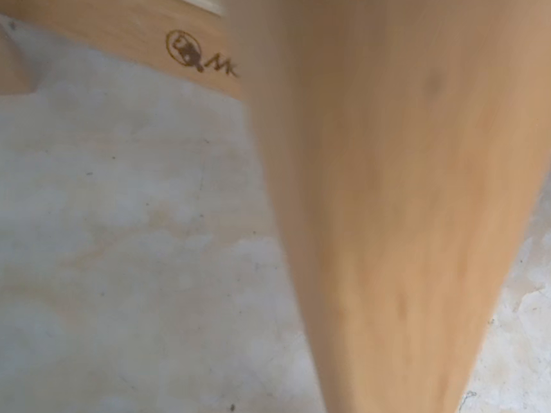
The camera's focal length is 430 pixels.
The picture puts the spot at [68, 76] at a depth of 0.22 meters.
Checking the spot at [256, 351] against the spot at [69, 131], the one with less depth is the spot at [256, 351].
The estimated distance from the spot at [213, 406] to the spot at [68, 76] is 0.13 meters.
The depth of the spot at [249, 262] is 0.19 meters.
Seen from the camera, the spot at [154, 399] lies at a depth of 0.17 meters.
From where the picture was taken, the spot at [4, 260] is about 0.18 meters away.
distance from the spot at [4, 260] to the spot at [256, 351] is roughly 0.09 meters
